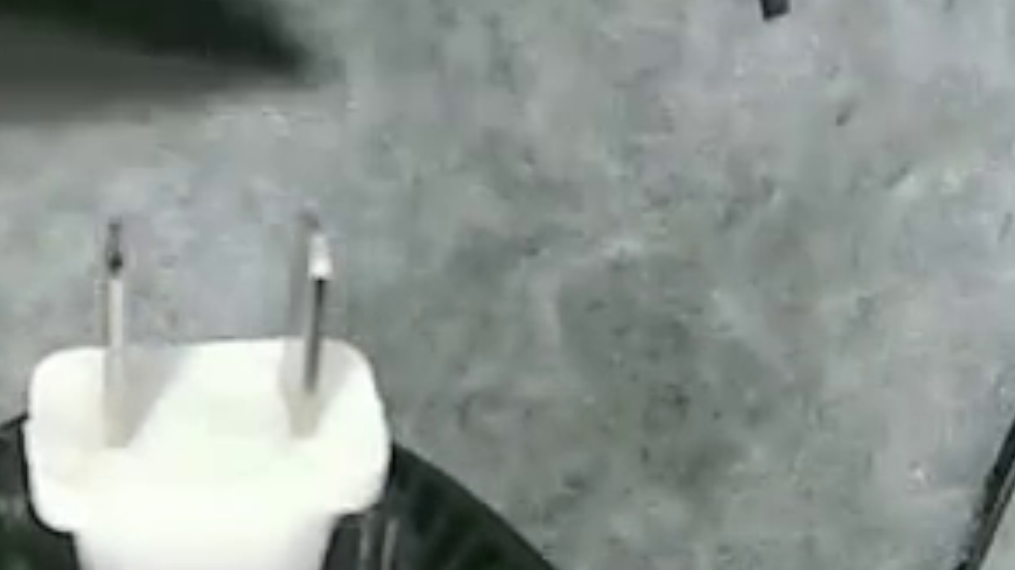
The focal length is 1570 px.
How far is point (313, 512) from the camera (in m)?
0.112
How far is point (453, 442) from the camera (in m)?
0.215
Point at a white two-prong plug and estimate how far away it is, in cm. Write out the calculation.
Position in the image: (204, 466)
Opposite edges: (37, 507), (373, 501)
Size in the image = √((373 - 37)² + (507 - 501)²) = 336 px
Actual size ≈ 2.4 cm
Distance from the camera = focal length × actual size / size in the image = 1570 × 2.4 / 336 = 11.2 cm
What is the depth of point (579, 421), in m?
0.218
